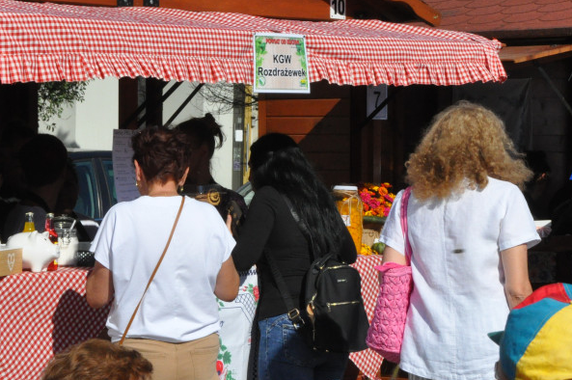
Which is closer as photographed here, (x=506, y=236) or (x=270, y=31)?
(x=506, y=236)

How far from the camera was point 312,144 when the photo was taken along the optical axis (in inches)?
349

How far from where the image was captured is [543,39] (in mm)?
8230

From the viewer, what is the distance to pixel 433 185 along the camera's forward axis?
14.9 ft

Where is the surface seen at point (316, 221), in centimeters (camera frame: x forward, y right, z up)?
(496, 13, -13)

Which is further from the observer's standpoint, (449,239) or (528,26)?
(528,26)

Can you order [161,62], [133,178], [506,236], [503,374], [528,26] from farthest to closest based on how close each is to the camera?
[528,26] > [133,178] > [161,62] > [506,236] > [503,374]

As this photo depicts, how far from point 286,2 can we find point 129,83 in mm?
1600

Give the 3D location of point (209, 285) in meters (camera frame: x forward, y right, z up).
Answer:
(4.77, -0.31, -0.39)

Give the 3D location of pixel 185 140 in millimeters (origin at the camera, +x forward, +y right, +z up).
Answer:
(4728, -404, 200)

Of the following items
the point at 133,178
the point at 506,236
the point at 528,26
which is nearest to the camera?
the point at 506,236

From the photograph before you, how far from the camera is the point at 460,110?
15.1 ft

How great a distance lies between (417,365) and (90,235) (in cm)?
317

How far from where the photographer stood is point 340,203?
6.81 m

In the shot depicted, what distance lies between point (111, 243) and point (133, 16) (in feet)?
5.51

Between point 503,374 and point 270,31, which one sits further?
point 270,31

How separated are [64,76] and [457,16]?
437 centimetres

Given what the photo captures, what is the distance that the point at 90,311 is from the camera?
5427 millimetres

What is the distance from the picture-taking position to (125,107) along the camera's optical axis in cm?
852

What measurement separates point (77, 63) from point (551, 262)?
4328 millimetres

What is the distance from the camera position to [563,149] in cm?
973

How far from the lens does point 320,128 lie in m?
8.87

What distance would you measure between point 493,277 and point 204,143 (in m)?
1.91
